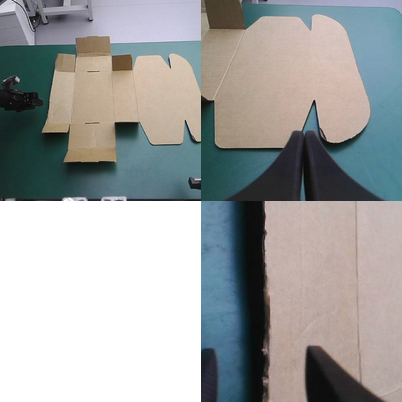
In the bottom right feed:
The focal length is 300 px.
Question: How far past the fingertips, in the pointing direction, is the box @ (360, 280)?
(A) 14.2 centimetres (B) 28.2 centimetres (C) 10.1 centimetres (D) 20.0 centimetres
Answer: (A)

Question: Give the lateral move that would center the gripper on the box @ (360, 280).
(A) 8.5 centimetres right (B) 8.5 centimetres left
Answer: (A)

